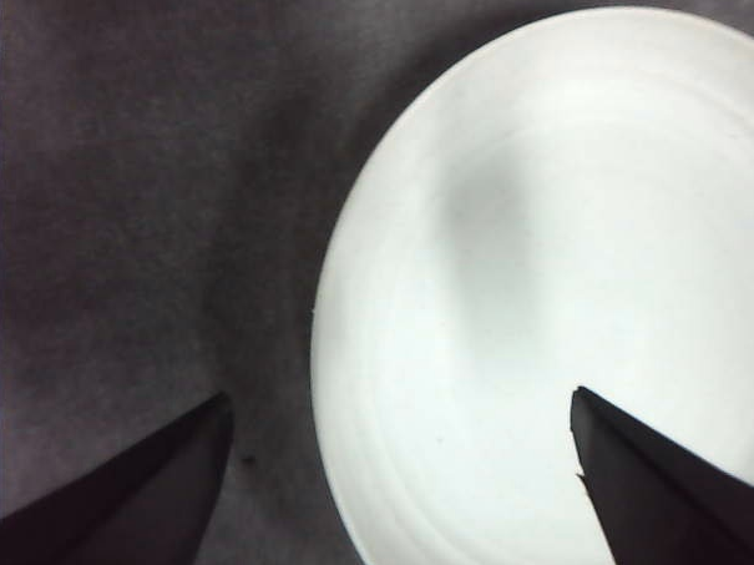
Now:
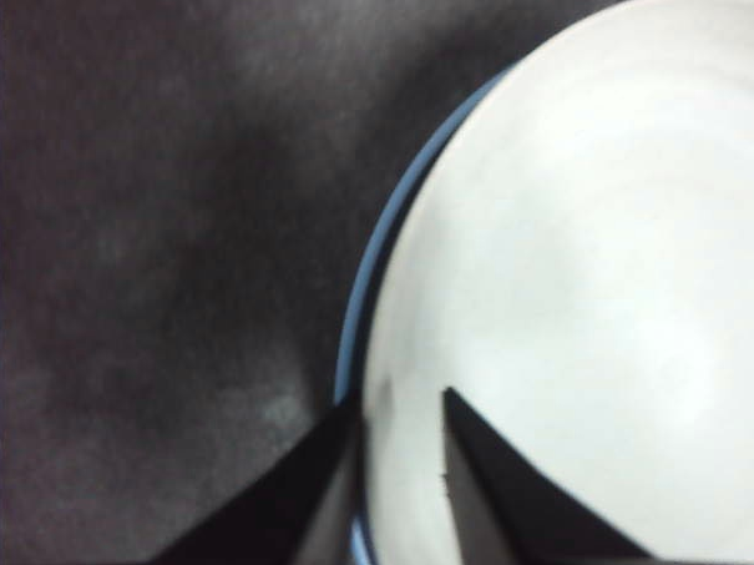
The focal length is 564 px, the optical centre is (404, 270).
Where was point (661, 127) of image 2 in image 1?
out of view
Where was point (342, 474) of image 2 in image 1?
on the gripper
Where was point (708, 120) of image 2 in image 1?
out of view
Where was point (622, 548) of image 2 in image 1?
on the gripper
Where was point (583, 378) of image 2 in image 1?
out of view
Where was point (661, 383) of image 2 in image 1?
out of view
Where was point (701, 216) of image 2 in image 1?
out of view
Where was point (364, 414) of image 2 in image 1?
on the gripper
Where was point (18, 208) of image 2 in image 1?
out of view
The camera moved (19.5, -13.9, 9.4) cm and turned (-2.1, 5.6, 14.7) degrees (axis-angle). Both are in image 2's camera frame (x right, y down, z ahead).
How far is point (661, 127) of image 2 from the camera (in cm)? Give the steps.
Match in image 1: out of view, so can't triangulate
Depth ~ 14.5 cm
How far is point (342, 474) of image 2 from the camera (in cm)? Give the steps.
Match in image 1: it moves with the camera, so can't triangulate
Depth ~ 9.4 cm
